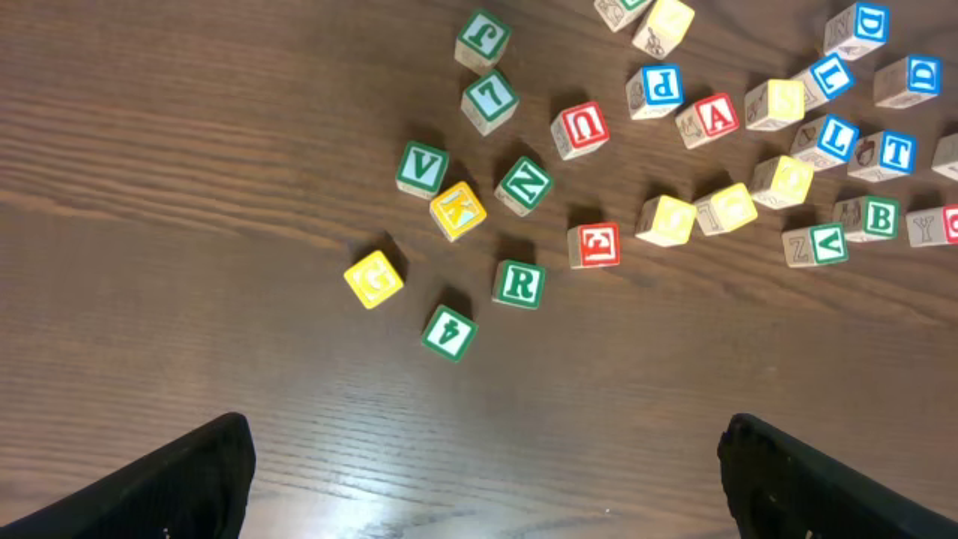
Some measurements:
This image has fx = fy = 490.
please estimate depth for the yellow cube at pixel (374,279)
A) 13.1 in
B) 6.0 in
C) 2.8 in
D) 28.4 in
A
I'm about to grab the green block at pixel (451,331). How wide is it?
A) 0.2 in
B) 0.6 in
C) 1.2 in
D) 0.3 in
C
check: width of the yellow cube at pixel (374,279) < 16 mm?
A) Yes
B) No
B
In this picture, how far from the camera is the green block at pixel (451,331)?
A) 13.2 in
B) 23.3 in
A
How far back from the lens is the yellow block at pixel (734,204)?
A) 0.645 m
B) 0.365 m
B
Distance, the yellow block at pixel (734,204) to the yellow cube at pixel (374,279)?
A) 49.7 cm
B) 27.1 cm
B
